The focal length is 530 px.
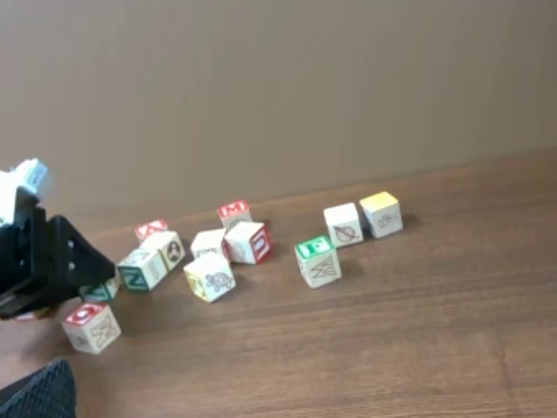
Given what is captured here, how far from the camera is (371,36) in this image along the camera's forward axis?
55.3 centimetres

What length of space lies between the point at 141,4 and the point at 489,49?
370 millimetres

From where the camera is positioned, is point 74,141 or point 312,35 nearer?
point 312,35

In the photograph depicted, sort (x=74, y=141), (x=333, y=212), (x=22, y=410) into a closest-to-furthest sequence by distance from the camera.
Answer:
(x=22, y=410) < (x=333, y=212) < (x=74, y=141)

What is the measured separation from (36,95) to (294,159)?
30.2 cm

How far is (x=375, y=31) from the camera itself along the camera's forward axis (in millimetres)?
550

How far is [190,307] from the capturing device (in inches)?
19.00

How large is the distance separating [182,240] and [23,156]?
8.97 inches

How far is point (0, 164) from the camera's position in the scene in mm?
677

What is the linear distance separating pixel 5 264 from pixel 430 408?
13.14 inches

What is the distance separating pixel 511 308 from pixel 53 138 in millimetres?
540

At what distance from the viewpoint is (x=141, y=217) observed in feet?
2.255

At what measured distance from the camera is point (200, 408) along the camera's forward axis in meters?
0.367

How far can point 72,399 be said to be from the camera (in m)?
0.101

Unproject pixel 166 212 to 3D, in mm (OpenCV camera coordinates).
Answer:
(-137, 4, 681)

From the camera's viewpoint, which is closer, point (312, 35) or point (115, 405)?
point (115, 405)

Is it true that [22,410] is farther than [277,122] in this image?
No

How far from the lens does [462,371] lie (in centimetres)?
33.0

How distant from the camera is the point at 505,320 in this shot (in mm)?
358

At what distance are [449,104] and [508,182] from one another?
11.0cm

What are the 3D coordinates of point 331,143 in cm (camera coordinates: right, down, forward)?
(6.4, -7.6, 61.4)

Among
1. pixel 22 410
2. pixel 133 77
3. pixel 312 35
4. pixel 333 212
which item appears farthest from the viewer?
pixel 133 77

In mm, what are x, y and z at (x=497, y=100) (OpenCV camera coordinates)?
(243, -120, 565)
